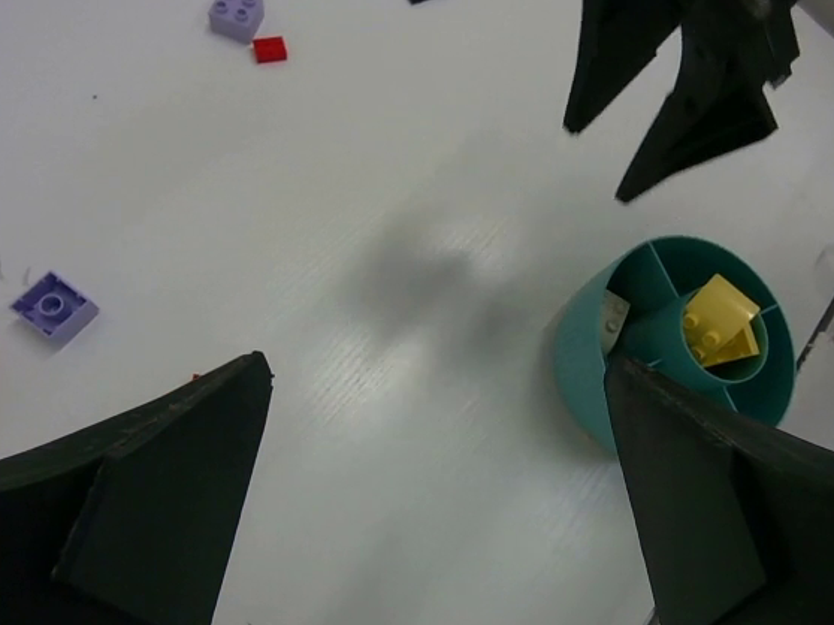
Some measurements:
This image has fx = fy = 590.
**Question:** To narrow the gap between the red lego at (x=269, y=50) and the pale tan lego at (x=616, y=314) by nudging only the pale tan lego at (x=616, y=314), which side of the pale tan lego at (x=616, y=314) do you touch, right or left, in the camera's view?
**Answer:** right

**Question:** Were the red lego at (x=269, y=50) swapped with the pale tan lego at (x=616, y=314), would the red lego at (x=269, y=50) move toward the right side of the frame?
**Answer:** yes

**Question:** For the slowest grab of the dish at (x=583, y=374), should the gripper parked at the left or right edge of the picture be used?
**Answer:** left

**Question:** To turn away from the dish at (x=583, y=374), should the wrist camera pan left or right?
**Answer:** left

